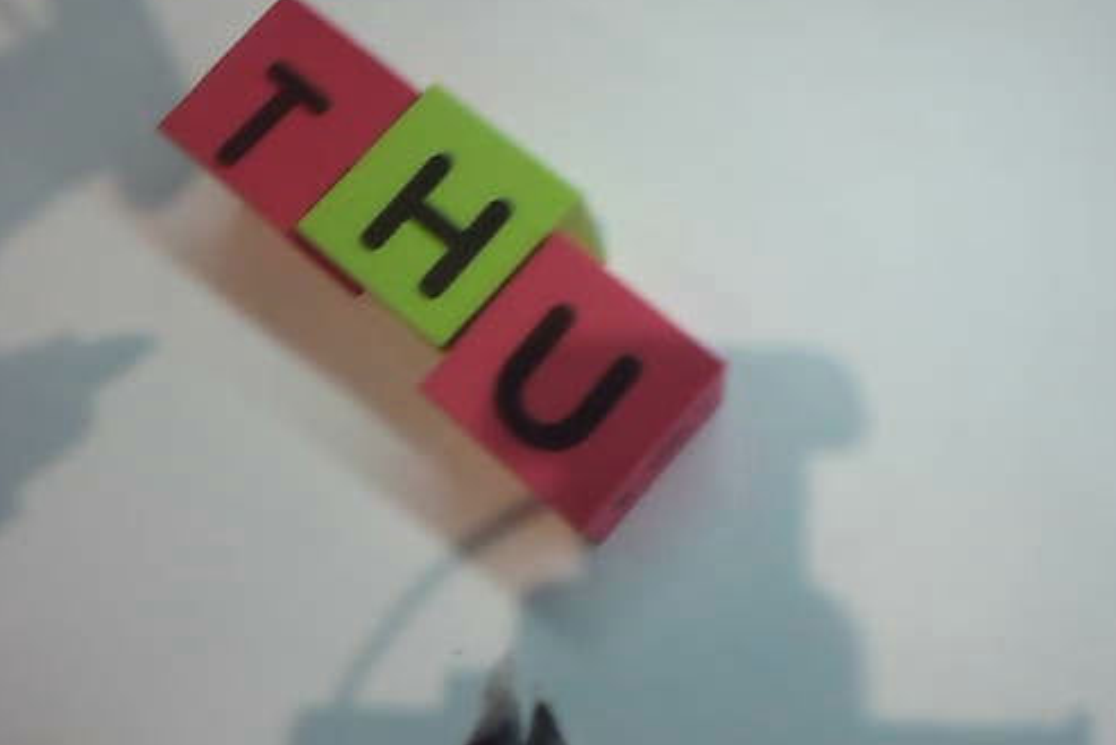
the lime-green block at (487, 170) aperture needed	49 mm
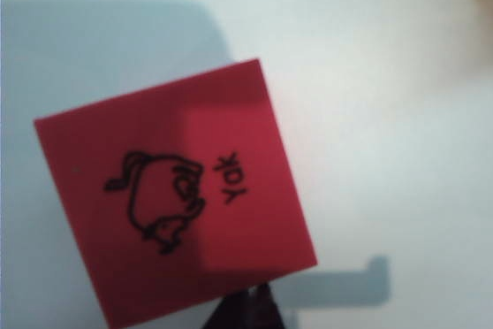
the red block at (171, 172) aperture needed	47 mm
